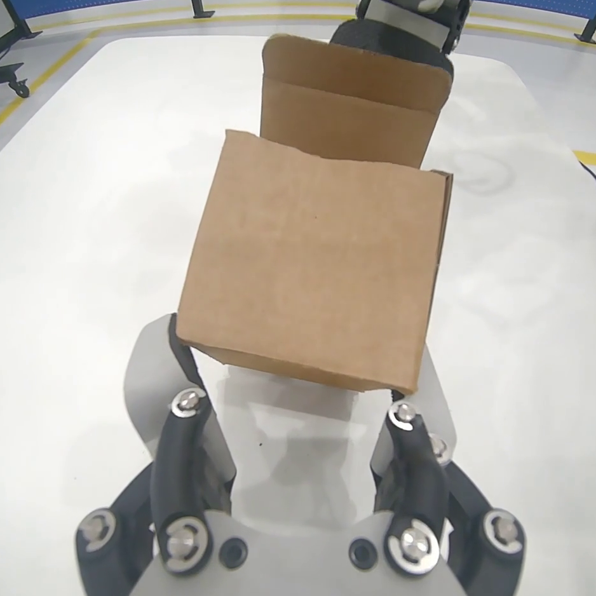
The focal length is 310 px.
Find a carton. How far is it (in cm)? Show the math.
Pixel: (314, 266)
Opposite edges: (210, 190), (442, 237)
Apparent size = sqrt((442 - 210)^2 + (237 - 190)^2) = 237 px
Real size: about 7.9 cm
Distance = focal length * real size / apparent size = 310 * 7.9 / 237 = 10.3 cm
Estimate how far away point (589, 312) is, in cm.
20.3
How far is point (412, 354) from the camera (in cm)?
8.9
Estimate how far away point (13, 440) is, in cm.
15.5
